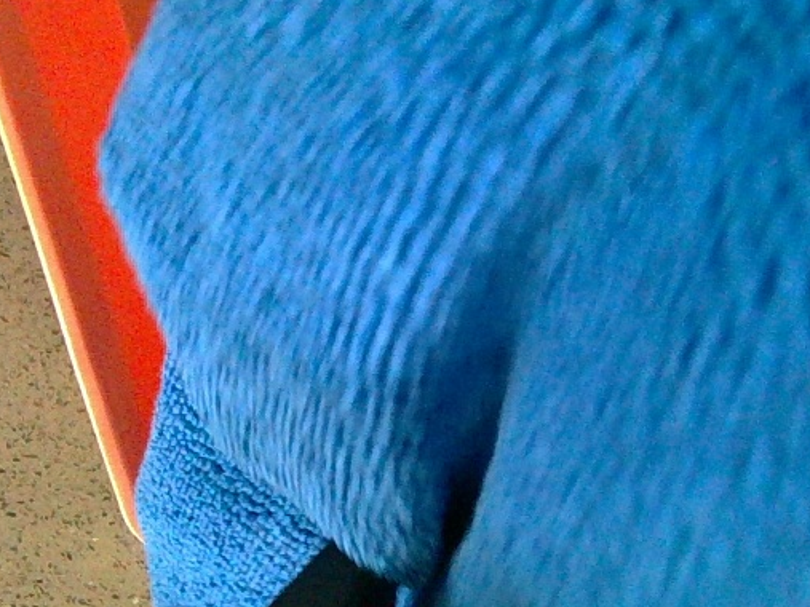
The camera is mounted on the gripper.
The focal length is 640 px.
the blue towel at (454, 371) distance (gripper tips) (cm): 4.4
